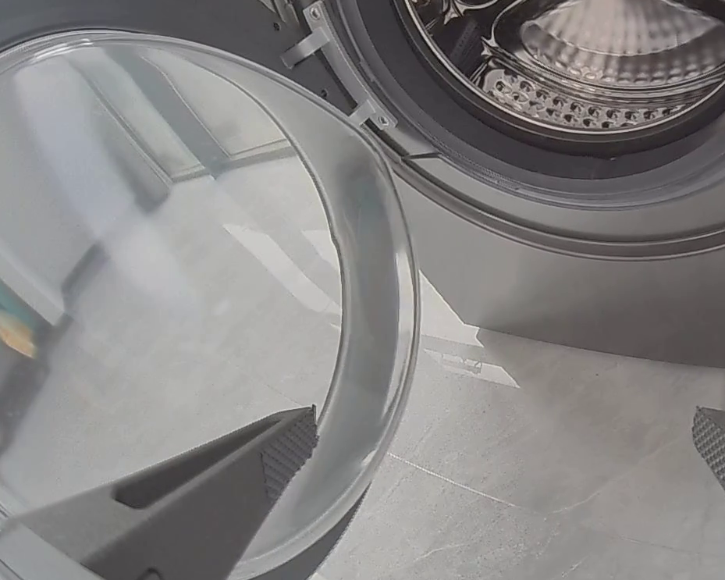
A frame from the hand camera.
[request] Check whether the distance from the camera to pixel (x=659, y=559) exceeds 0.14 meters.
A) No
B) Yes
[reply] B)
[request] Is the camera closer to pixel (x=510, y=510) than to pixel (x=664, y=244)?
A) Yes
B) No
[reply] B)
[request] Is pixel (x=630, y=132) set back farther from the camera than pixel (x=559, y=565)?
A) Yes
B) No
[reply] B)
